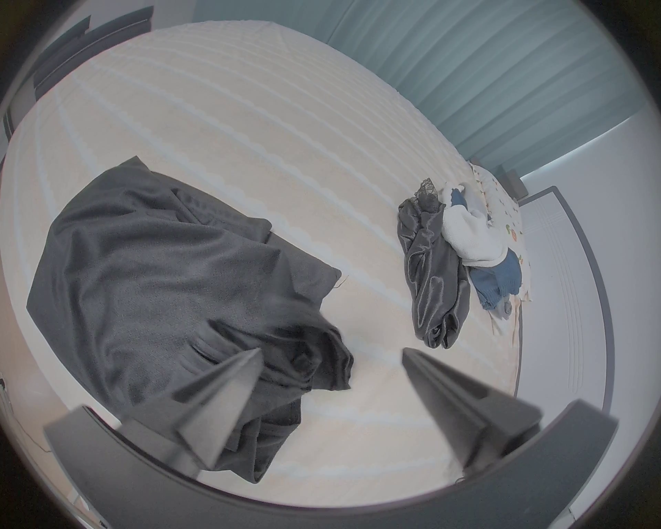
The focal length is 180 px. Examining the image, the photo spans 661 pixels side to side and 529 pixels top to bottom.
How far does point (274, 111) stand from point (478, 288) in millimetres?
576

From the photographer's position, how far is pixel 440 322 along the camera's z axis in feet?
0.765

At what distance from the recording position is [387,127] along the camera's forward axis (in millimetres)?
396

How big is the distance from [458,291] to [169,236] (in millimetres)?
362

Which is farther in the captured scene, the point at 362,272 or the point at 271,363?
the point at 362,272

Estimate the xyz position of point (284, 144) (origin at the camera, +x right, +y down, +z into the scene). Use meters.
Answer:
(-0.065, -0.171, 0.221)

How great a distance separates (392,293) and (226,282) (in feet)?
0.650

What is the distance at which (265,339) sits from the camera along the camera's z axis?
5.18 inches

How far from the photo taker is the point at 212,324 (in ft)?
0.382

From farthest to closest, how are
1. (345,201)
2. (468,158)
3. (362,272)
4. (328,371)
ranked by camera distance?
(468,158) → (345,201) → (362,272) → (328,371)

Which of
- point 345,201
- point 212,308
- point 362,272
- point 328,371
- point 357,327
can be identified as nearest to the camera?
point 212,308

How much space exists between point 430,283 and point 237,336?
9.63 inches

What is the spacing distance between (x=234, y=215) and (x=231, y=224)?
0.040ft

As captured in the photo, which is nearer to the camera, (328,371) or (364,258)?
(328,371)

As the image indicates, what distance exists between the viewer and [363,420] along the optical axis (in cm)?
16.3

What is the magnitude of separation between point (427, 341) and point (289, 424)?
0.696 ft

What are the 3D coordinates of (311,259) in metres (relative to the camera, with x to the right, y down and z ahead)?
(-0.018, -0.005, 0.179)

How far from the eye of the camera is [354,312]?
0.653 ft

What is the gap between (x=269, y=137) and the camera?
0.213 m

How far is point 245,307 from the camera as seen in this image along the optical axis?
13.2cm

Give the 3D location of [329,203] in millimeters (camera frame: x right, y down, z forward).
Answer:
(0, -81, 227)

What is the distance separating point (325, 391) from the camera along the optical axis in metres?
0.158

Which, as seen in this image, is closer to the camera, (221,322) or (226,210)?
(221,322)
